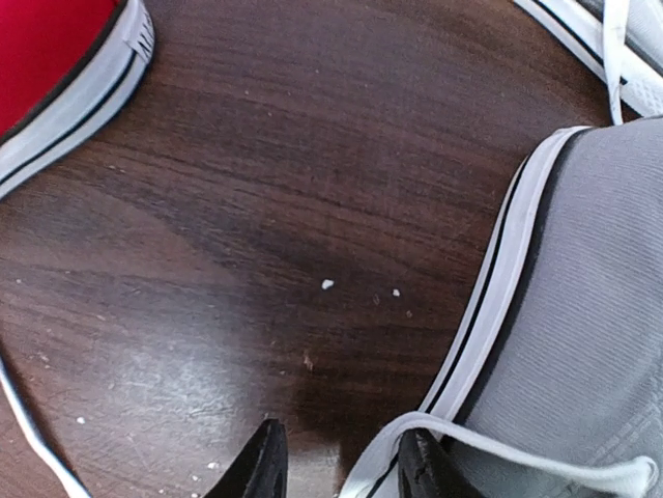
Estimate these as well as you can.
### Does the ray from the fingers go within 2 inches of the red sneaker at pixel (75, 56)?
no

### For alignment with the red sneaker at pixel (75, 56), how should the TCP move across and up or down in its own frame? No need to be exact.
left: 7 centimeters and up: 11 centimeters

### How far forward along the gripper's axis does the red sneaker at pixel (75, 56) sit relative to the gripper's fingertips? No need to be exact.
approx. 2 centimeters

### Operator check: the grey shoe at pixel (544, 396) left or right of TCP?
right

